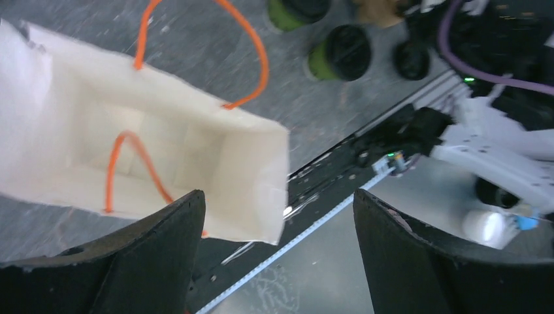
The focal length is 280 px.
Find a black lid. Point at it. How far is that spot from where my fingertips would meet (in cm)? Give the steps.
Where the fingertips would meet: at (277, 193), depth ≈ 14.9 cm
Black lid: at (349, 47), depth ≈ 45.3 cm
Forward = object depth - fingertip depth = 45.3 - 14.9 = 30.4 cm
Right of the fingertips ≈ 11.1 cm
Down from the fingertips ≈ -19.6 cm
Straight-line distance = √(forward² + right² + down²) = √(30.4² + 11.1² + (-19.6)²) = 37.8 cm
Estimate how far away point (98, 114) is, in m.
0.426
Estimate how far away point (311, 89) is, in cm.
56.7
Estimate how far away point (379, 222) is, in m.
0.107
